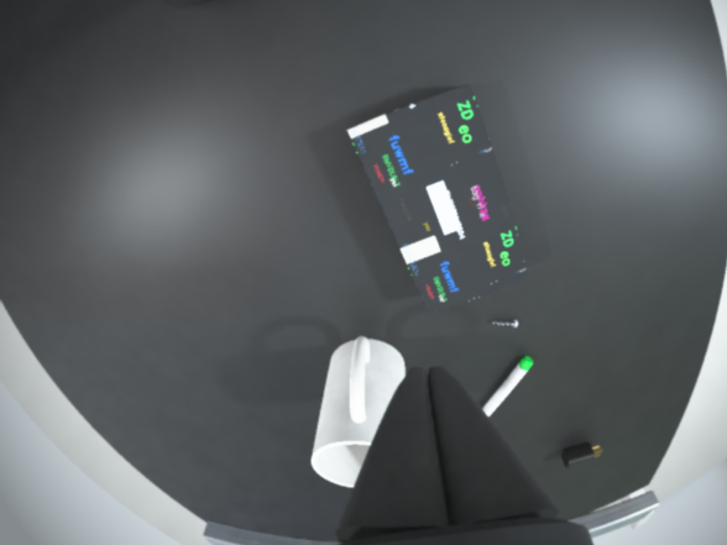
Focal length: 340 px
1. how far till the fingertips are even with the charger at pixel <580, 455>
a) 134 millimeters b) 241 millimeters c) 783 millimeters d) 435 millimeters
a)
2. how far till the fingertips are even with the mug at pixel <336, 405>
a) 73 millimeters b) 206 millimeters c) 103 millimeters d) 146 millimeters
a)
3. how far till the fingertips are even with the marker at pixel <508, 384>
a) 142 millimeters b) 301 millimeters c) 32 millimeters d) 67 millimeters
a)
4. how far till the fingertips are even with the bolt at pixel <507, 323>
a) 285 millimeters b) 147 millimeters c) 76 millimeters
b)
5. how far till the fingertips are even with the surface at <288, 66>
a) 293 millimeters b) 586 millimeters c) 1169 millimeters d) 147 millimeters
d)
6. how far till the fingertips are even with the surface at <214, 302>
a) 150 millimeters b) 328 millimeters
a)
